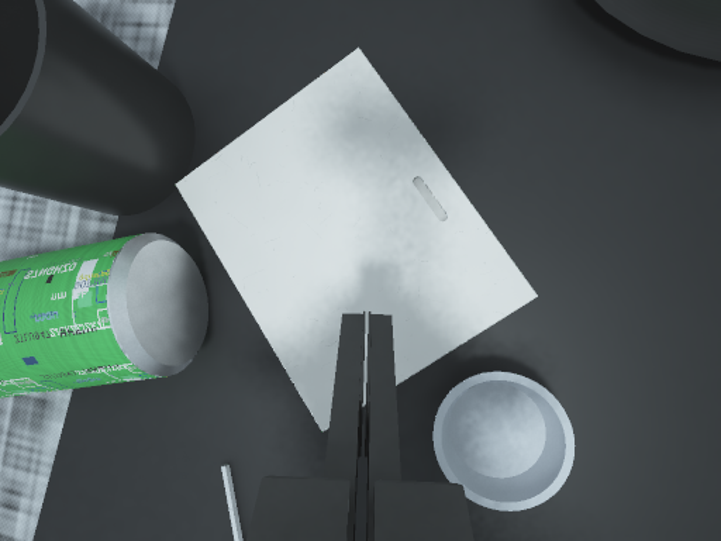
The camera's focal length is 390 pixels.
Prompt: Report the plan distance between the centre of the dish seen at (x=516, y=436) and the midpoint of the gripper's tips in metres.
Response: 0.070 m

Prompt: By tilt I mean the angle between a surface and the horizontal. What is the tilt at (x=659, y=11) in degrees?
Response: 12°

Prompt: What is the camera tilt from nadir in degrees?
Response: 10°

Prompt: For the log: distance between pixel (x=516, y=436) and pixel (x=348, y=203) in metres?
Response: 0.134 m

